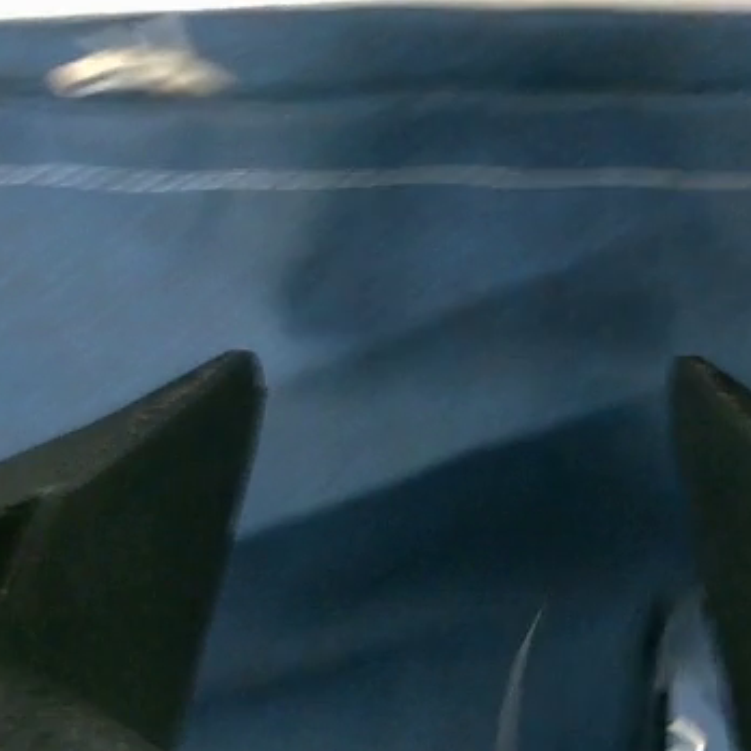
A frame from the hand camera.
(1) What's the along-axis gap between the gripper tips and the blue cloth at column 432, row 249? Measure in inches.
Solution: 0.5 inches
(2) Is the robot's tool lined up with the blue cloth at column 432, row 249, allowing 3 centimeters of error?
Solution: Yes
